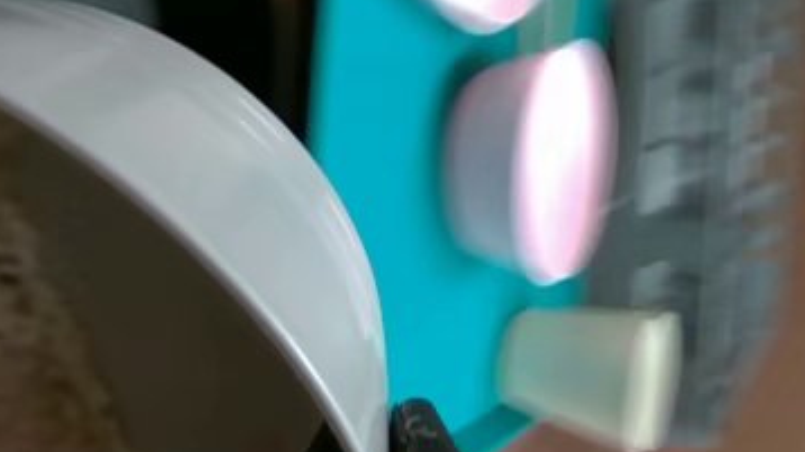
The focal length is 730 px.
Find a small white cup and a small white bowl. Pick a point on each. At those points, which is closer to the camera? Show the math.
Small white cup: at (590, 363), depth ≈ 40.0 cm
Small white bowl: at (534, 111), depth ≈ 32.8 cm
Compare the depths: 32.8 < 40.0
Answer: small white bowl
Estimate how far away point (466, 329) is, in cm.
39.0
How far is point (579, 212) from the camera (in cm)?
40.9
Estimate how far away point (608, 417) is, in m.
0.39
